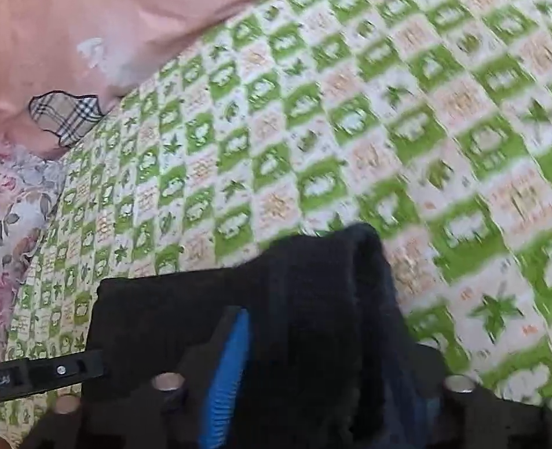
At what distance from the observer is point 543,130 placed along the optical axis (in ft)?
0.557

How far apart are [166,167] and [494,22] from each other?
36.5cm

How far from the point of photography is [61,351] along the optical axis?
0.377 metres

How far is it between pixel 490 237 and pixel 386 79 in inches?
6.72

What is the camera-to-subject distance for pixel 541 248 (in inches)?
5.79

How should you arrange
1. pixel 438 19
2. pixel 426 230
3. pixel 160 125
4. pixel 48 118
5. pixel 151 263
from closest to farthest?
pixel 426 230 < pixel 438 19 < pixel 151 263 < pixel 160 125 < pixel 48 118

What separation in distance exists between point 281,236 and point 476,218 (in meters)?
0.138

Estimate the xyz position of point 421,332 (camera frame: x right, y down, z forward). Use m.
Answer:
(0.078, 0.059, 0.175)

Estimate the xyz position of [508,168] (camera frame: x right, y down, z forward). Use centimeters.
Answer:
(13.8, -3.4, 17.8)

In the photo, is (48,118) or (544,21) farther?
(48,118)

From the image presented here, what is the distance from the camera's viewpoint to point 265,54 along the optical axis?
36.3cm

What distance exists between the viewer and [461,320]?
16.1cm

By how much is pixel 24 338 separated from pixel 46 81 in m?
0.406

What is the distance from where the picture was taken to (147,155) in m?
0.411

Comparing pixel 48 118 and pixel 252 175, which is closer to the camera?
pixel 252 175

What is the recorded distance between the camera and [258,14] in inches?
14.82

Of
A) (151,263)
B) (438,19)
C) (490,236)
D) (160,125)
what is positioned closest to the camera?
(490,236)

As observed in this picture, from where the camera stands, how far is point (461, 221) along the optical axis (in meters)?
0.187

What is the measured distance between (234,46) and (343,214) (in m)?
0.265

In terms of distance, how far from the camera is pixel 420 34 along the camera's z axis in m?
0.266

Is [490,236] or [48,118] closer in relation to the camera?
[490,236]

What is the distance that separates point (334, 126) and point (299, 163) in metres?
0.044

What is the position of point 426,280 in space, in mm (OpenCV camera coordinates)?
(84, 32, 187)
